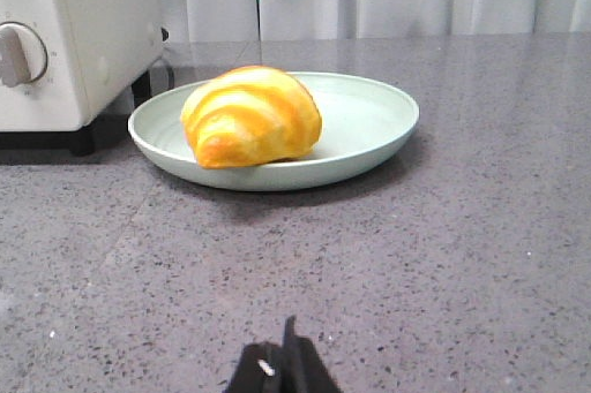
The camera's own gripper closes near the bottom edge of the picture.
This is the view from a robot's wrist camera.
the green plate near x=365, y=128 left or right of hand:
right
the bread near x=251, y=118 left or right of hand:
left
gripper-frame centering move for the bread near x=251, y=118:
left: 1.4 cm, up: 2.1 cm
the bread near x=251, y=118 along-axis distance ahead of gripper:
20.2 cm
